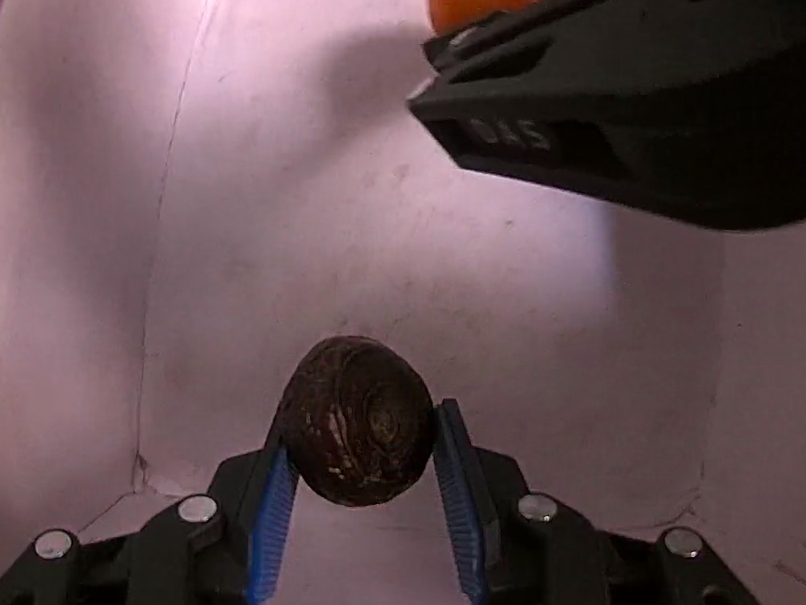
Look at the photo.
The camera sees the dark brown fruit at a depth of 0.100 meters.
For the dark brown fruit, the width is 0.037 meters.
